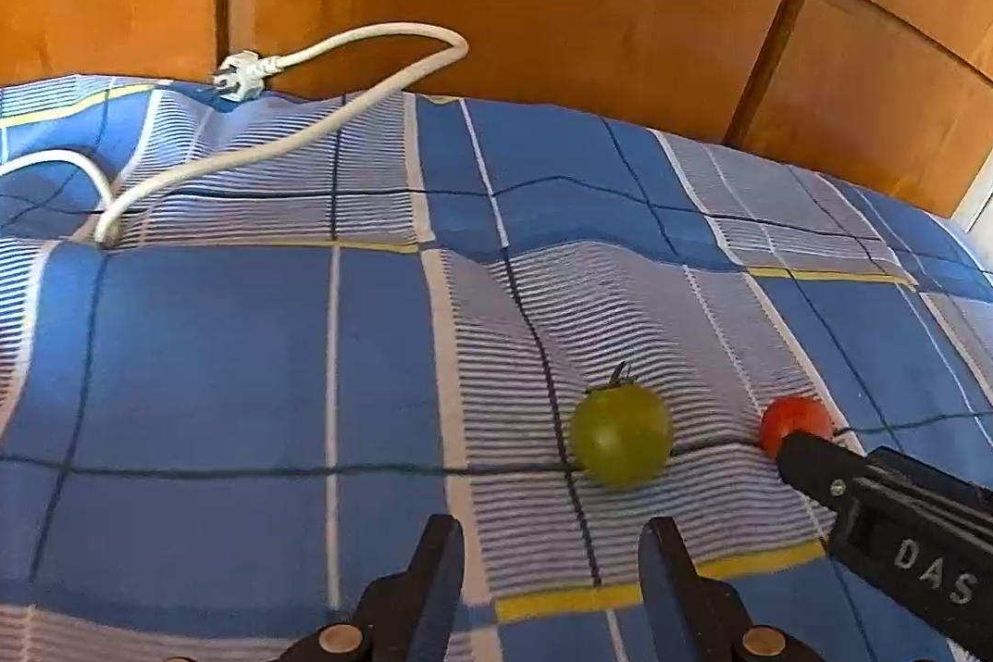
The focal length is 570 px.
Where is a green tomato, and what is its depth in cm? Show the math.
Location: (623, 423)
Opposite edges: (573, 455), (668, 414)
Apparent span = √((668 − 573)² + (455 − 414)²) = 103 px
Actual span ≈ 3.2 cm
Depth = focal length × actual span ÷ apparent span = 570 × 3.2 ÷ 103 = 17.7 cm
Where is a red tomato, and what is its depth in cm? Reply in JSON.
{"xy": [787, 415], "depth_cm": 20.3}
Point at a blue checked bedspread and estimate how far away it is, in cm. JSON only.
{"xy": [185, 436], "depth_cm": 15.4}
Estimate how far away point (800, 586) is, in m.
0.17
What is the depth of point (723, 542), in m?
0.18
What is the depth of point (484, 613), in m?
0.15
